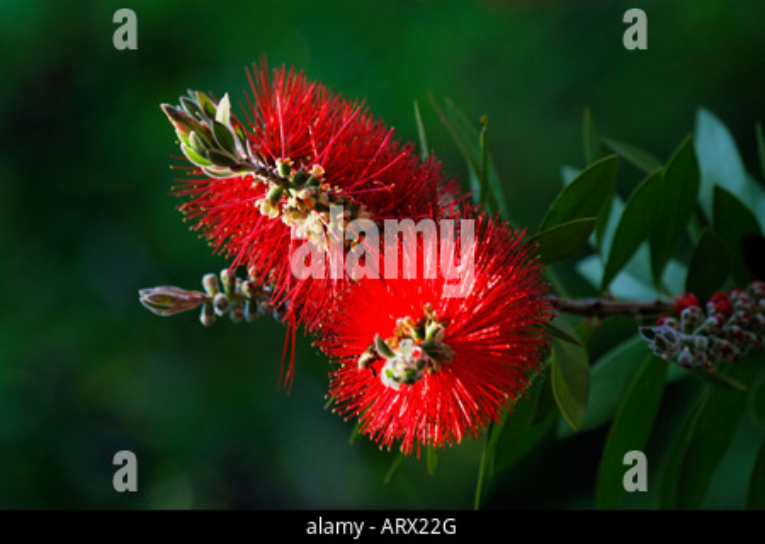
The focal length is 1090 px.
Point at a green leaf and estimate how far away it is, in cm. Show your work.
Location: (629, 429)
Edges: (599, 507), (658, 359)
Span in pixels = sqrt((658 - 599)^2 + (507 - 359)^2) = 159 px
Real span ≈ 4.8 cm
Distance = focal length * real span / span in pixels = 1090 * 4.8 / 159 = 32.9 cm
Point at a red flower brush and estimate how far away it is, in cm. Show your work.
Location: (293, 179)
Edges: (187, 158), (453, 192)
Span in pixels = sqrt((453 - 187)^2 + (192 - 158)^2) = 268 px
Real span ≈ 6.6 cm
Distance = focal length * real span / span in pixels = 1090 * 6.6 / 268 = 26.8 cm
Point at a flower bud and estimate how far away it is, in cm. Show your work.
Location: (169, 300)
Edges: (138, 300), (203, 300)
Span in pixels = 203 - 138 = 65 px
Real span ≈ 1.7 cm
Distance = focal length * real span / span in pixels = 1090 * 1.7 / 65 = 28.5 cm
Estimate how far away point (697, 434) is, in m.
0.34
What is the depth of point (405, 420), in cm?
26.3
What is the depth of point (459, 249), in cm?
25.7
